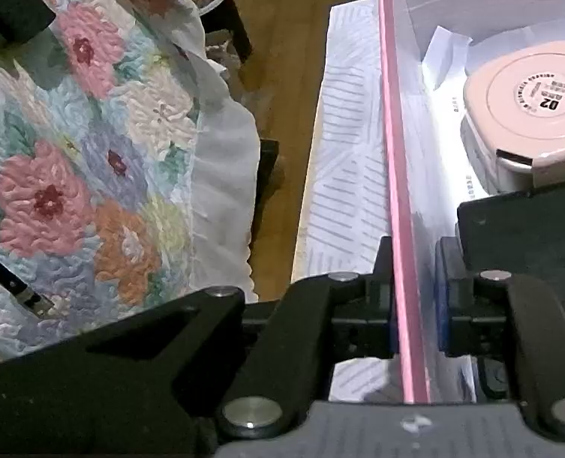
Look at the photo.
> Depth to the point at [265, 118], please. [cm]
Around 143.7 cm.
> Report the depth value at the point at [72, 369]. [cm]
Around 7.5 cm.
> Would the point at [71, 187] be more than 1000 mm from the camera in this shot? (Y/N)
N.
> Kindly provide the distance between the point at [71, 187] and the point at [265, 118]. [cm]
Around 79.2 cm.
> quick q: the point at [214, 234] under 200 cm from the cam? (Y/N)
Y.
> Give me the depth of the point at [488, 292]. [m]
Around 0.099 m.
